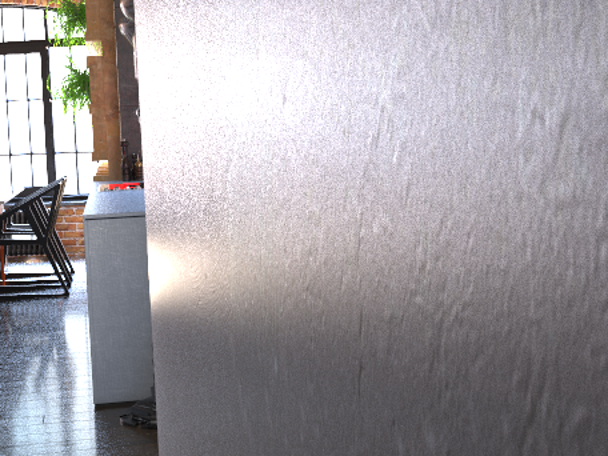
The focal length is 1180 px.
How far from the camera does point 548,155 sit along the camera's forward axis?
204 millimetres

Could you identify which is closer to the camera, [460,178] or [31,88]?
[460,178]

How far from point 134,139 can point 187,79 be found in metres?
6.99

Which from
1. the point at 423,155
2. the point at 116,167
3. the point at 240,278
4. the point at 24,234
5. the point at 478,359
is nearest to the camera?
the point at 478,359

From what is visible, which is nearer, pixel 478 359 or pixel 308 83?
pixel 478 359

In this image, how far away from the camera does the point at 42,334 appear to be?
23.2 feet

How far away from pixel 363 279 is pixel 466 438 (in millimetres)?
107

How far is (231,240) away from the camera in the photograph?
0.79 metres

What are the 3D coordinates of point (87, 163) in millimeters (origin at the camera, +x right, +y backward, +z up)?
(-8799, -47940, 2632)

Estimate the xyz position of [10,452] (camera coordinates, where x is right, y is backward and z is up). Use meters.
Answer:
(-1.12, -4.54, -0.85)

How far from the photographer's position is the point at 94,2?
8054mm

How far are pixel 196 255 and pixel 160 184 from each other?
809 millimetres

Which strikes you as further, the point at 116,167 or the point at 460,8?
the point at 116,167

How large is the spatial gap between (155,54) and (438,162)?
1614mm

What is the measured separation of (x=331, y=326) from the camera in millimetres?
428

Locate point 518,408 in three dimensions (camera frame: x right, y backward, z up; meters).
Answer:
(0.04, -0.23, -0.03)

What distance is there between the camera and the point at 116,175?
8179 mm

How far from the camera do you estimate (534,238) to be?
0.21 m

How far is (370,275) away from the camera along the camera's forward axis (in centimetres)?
36

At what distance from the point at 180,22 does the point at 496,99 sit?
3.21 feet

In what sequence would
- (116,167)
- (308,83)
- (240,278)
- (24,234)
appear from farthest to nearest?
(24,234) → (116,167) → (240,278) → (308,83)

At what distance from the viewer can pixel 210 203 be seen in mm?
945

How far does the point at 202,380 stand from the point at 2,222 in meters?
8.04
